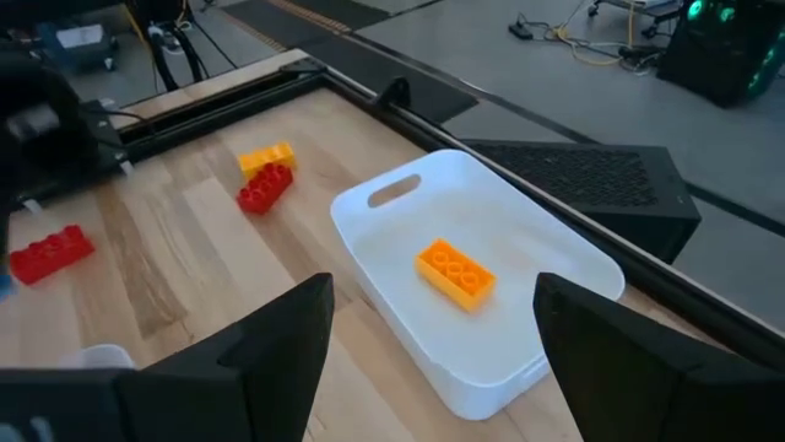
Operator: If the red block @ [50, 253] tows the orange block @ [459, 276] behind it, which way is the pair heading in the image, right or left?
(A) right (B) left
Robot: B
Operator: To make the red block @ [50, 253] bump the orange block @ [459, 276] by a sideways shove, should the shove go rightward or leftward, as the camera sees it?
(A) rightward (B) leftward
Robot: A
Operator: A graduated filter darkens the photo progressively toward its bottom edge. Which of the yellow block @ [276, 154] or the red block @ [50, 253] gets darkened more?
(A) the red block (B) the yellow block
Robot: A
